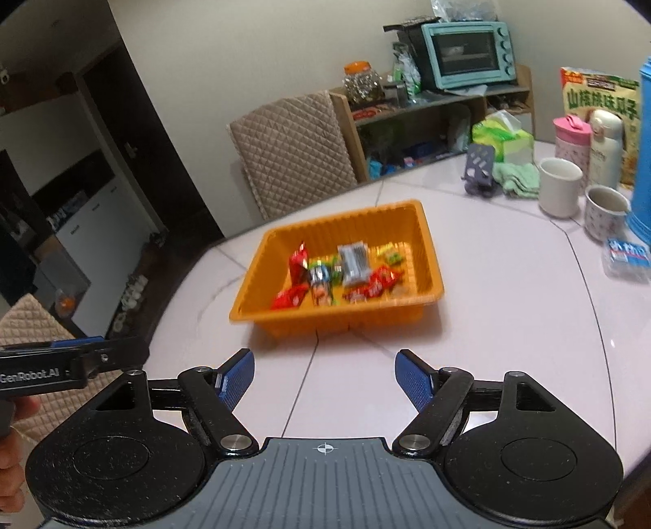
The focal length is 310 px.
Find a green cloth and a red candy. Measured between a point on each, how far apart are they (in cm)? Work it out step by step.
Green cloth: at (518, 180), depth ≈ 48.0 cm
Red candy: at (290, 298), depth ≈ 45.0 cm
Difference in the image plane ≈ 48.1 cm
Depth difference = 48.0 − 45.0 = 3.0 cm
Distance = √(difference in the image plane² + depth difference²) = √(48.1² + 3.0²) = 48.2 cm
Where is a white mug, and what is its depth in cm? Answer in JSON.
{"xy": [552, 186], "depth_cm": 38.8}
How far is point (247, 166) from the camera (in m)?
1.166
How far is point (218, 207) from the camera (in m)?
1.518
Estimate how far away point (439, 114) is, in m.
1.324
